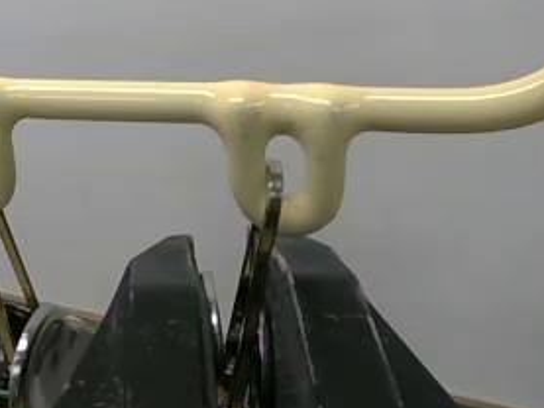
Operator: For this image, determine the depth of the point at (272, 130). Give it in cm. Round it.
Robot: 10 cm
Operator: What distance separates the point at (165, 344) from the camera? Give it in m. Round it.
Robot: 0.07 m
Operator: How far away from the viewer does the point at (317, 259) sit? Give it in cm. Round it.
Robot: 9 cm
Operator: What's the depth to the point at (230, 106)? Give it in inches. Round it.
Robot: 4 in
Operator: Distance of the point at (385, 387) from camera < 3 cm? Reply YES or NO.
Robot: NO
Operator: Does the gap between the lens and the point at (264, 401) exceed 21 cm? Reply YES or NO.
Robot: NO
